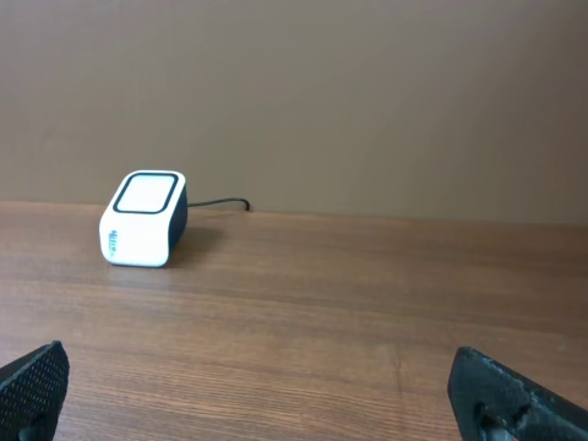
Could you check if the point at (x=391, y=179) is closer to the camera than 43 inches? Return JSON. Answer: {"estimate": true}
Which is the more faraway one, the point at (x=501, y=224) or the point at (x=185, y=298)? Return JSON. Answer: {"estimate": "point at (x=501, y=224)"}
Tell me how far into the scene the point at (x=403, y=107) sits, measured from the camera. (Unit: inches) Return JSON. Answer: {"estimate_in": 21.8}
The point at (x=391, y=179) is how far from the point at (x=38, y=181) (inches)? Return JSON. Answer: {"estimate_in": 23.1}
